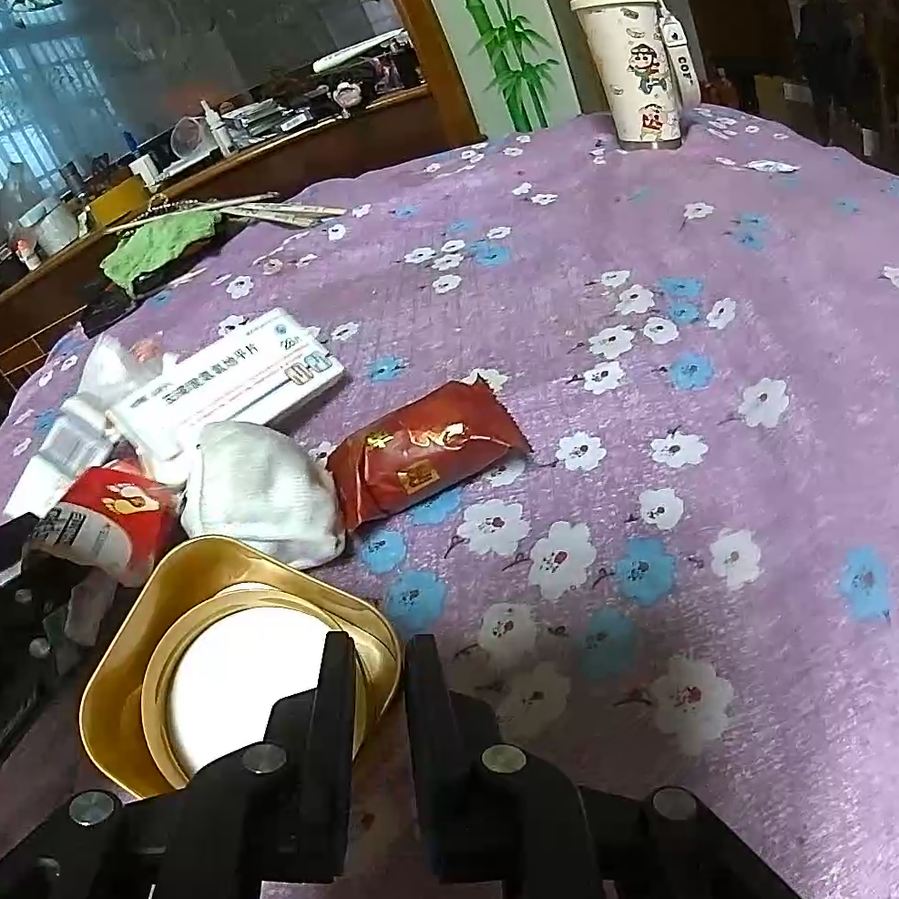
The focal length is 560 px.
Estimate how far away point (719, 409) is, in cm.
18.2
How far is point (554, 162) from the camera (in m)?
0.456
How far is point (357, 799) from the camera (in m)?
0.139
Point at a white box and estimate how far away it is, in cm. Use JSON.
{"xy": [234, 385], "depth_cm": 25.2}
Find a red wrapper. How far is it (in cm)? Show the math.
Position in the image: (427, 449)
Opposite edges: (401, 407), (440, 491)
Apparent size = sqrt((440 - 401)**2 + (491 - 407)**2) = 93 px
Physical size ~ 3.4 cm
Depth = focal length * physical size / apparent size = 560 * 3.4 / 93 = 20.5 cm
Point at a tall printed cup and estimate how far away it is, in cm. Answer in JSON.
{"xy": [641, 66], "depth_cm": 35.7}
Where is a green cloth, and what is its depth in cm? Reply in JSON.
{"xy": [161, 240], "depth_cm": 55.3}
